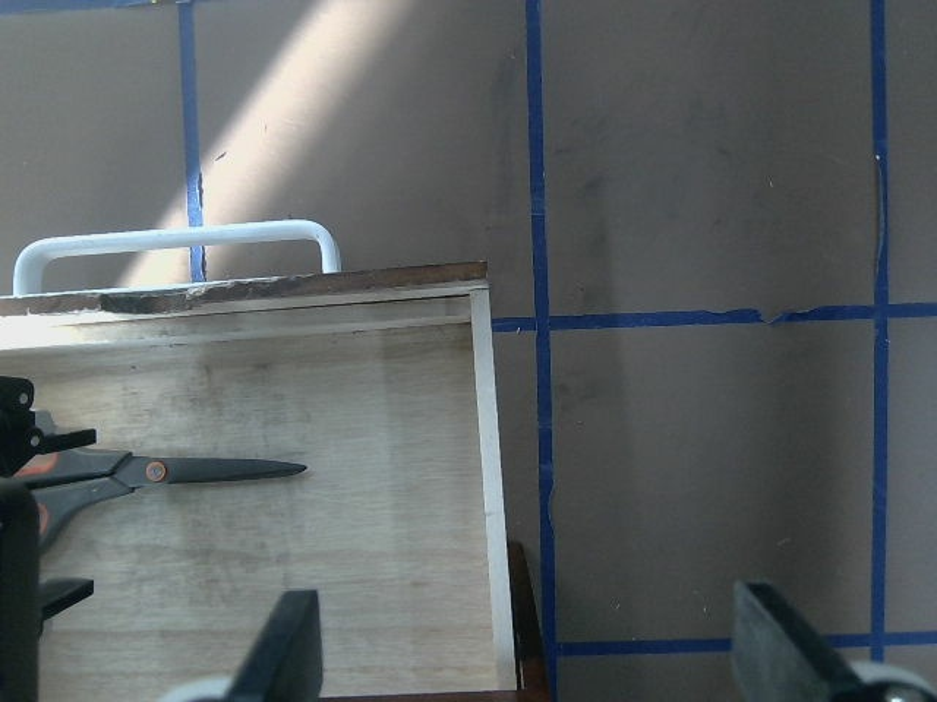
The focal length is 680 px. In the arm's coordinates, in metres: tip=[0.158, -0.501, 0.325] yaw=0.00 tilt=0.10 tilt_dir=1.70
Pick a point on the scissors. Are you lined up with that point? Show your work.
Scissors: pixel (69, 481)
Spot straight below the gripper: (504, 471)
Gap right in the picture ≈ -0.230 m
Gap up in the picture ≈ -0.006 m
Picture right, in the arm's axes = (cos(yaw), sin(yaw)) = (cos(0.00), sin(0.00)) = (1.000, 0.000)
Picture up, in the arm's axes = (-sin(yaw), cos(yaw)) = (0.000, 1.000)
Move = gap right × picture right + gap up × picture up = -0.230 × (1.000, 0.000) + (-0.006) × (0.000, 1.000) = (-0.230, -0.006) m
Goal = tip + move = (0.158, -0.501) + (-0.230, -0.006) = (-0.072, -0.507) m
Distance to move = √((-0.230)² + (-0.006)²) = 0.230 m
Lined up (within 0.02 m)? 0.230 ≥ 0.02, so no
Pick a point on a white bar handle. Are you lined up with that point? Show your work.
White bar handle: pixel (40, 252)
Spot straight below the gripper: (504, 471)
Gap right in the picture ≈ -0.231 m
Gap up in the picture ≈ 0.114 m
Picture right, in the arm's axes = (cos(yaw), sin(yaw)) = (cos(0.00), sin(0.00)) = (1.000, 0.000)
Picture up, in the arm's axes = (-sin(yaw), cos(yaw)) = (0.000, 1.000)
Move = gap right × picture right + gap up × picture up = -0.231 × (1.000, 0.000) + 0.114 × (0.000, 1.000) = (-0.231, 0.114) m
Goal = tip + move = (0.158, -0.501) + (-0.231, 0.114) = (-0.073, -0.387) m
Distance to move = √((-0.231)² + 0.114²) = 0.258 m
Lined up (within 0.02 m)? 0.258 ≥ 0.02, so no
